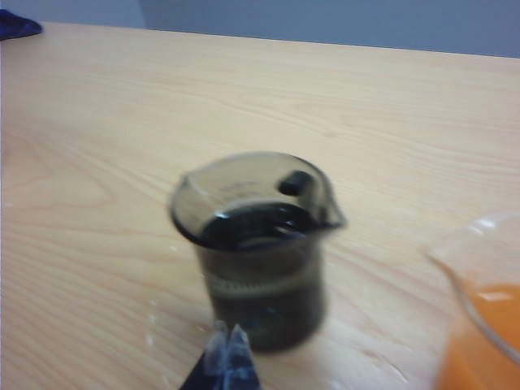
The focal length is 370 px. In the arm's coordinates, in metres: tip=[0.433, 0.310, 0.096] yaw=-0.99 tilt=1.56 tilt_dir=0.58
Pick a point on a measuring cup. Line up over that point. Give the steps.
Measuring cup: at (257, 213)
Spot straight below the gripper: below the image
Gap right in the image ≈ 0.003 m
Gap up in the image ≈ 0.071 m
Image right, in the arm's axes = (cos(yaw), sin(yaw)) = (cos(-0.99), sin(-0.99)) = (0.549, -0.836)
Image up, in the arm's axes = (-sin(yaw), cos(yaw)) = (0.836, 0.549)
Move = gap right * image right + gap up * image up = 0.003 * (0.549, -0.836) + 0.071 * (0.836, 0.549) = (0.061, 0.036) m
Target = tip + move = (0.433, 0.310) + (0.061, 0.036) = (0.494, 0.346) m
Length of the move = sqrt(0.061^2 + 0.036^2) = 0.071 m
Lined up to begin with (within 0.02 m)? 0.071 >= 0.02, so no
